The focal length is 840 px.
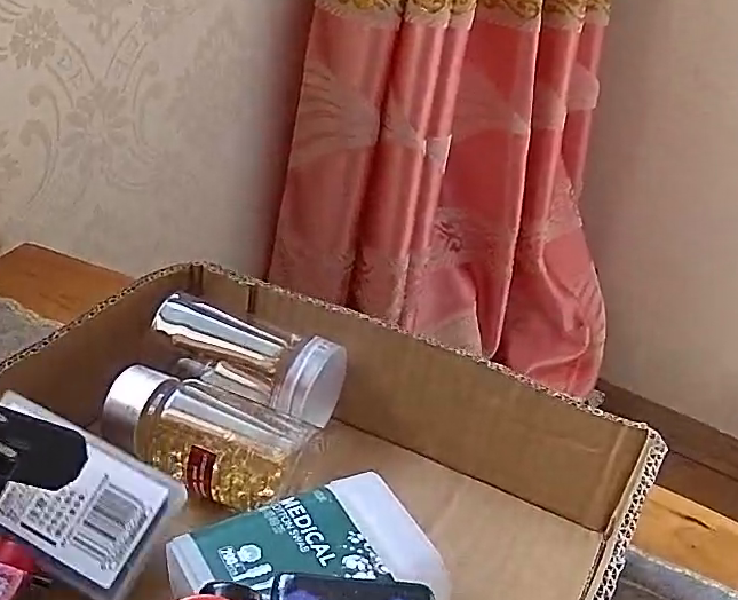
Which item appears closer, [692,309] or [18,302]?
[18,302]

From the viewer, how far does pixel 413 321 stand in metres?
1.103

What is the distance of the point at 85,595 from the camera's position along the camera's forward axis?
0.973 ft

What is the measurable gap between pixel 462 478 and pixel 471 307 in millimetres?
764

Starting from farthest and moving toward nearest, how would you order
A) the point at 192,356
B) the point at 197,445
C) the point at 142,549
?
1. the point at 192,356
2. the point at 197,445
3. the point at 142,549

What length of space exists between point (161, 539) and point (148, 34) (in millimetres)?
488

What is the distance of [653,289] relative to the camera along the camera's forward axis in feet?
4.626

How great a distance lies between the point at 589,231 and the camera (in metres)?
1.420

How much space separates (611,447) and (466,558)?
0.084m

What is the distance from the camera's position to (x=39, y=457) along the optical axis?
0.209 metres

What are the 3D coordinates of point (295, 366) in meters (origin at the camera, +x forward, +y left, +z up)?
(0.384, 0.033, -0.030)

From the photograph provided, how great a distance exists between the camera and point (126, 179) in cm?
72.3

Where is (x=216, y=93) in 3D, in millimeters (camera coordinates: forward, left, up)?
(813, 144, 206)

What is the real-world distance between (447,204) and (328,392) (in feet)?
2.372

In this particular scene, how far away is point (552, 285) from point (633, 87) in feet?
1.263

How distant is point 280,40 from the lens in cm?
88.9

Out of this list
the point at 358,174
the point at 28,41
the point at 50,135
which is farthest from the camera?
the point at 358,174

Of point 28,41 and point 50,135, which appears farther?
point 50,135

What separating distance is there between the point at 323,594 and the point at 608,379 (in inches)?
56.40

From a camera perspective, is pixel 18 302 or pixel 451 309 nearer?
pixel 18 302

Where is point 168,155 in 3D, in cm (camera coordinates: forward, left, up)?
(77.6, 18.3, 13.9)

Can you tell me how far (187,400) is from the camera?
0.356 meters

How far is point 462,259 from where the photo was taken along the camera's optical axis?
3.723ft
